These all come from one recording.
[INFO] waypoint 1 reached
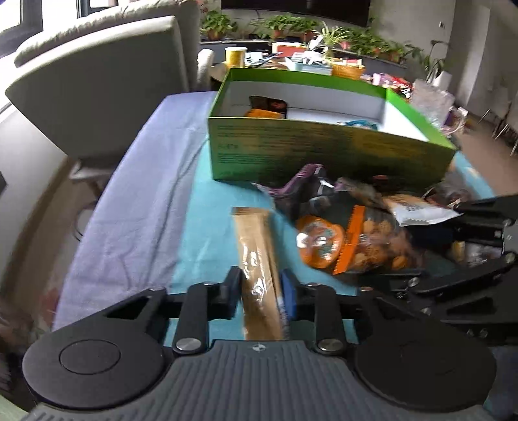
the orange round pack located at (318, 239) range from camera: 0.169 meters
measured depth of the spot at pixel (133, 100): 0.539 meters
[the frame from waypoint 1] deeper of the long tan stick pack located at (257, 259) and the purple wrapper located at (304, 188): The purple wrapper
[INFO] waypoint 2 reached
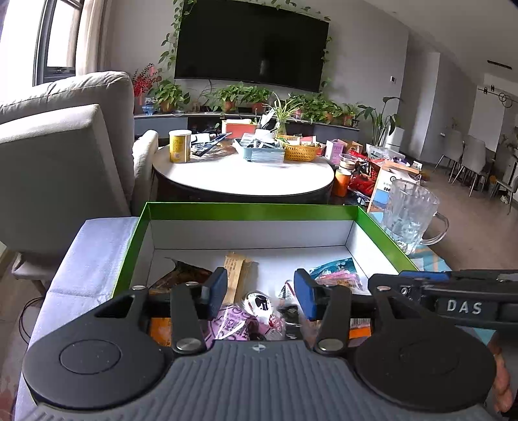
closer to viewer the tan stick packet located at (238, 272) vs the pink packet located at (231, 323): The pink packet
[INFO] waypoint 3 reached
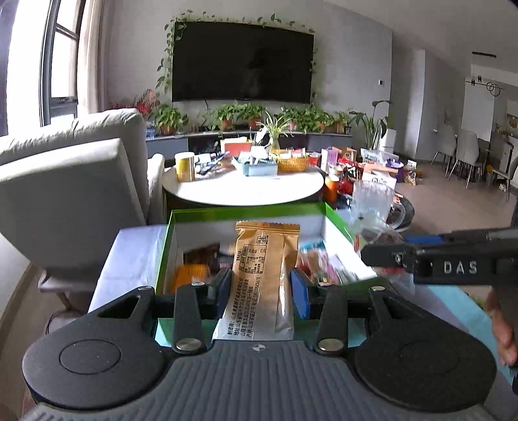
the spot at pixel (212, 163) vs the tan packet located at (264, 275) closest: The tan packet located at (264, 275)
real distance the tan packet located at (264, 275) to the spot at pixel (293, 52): 2.881 meters
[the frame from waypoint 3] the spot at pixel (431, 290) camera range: 0.309 meters
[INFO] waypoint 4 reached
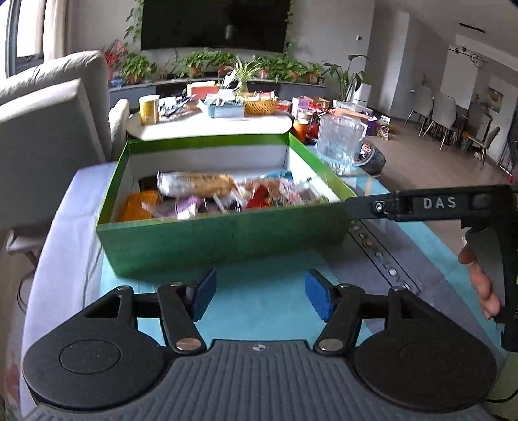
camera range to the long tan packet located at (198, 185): 0.292 meters
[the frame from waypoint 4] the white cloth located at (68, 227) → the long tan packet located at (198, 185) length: 0.197 meters
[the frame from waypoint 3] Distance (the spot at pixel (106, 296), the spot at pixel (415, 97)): 4.680 meters
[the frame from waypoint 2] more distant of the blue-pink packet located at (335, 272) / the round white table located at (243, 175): The round white table
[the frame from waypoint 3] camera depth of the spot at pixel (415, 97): 3.187 meters
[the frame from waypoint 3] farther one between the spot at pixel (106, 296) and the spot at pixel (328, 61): The spot at pixel (328, 61)
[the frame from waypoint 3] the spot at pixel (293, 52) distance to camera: 2.281 meters
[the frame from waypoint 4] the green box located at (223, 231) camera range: 0.222 meters
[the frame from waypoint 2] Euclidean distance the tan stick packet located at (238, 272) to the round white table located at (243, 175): 0.575 meters
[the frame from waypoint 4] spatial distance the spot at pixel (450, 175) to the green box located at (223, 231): 2.962 meters
